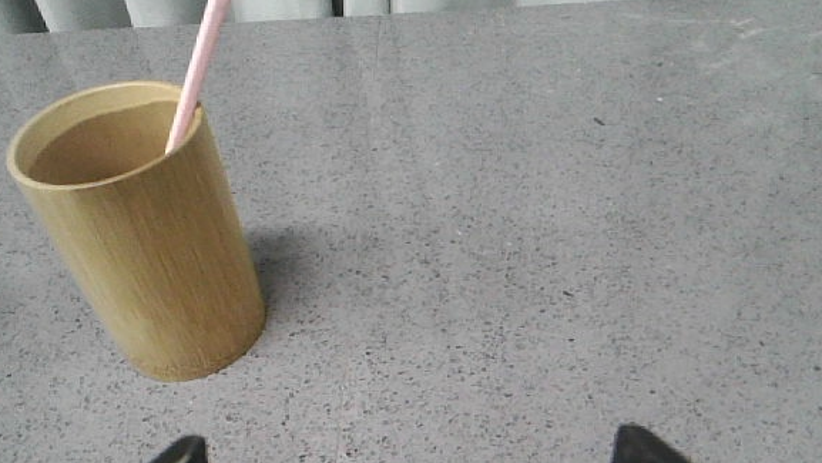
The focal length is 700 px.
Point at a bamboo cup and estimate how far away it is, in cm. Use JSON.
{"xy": [143, 222], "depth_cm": 28.7}
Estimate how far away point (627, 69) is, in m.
0.55
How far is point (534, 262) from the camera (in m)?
0.41
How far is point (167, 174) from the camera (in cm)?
28.2
